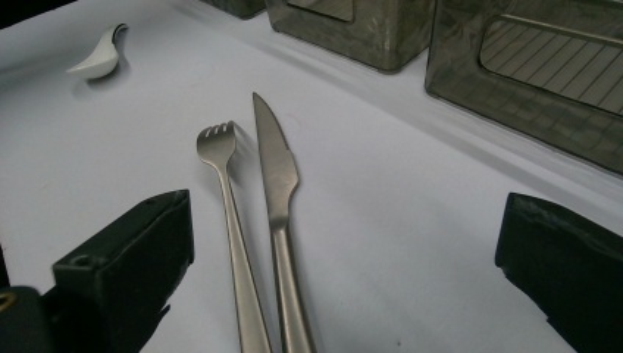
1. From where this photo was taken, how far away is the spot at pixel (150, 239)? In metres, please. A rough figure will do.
0.07
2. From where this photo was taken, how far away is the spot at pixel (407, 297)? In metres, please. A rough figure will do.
0.14
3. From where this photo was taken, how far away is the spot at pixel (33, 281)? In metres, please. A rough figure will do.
0.17
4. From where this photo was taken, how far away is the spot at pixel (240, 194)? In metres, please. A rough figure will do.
0.19
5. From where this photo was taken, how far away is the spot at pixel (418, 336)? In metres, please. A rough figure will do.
0.13
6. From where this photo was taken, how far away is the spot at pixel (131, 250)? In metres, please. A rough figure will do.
0.06
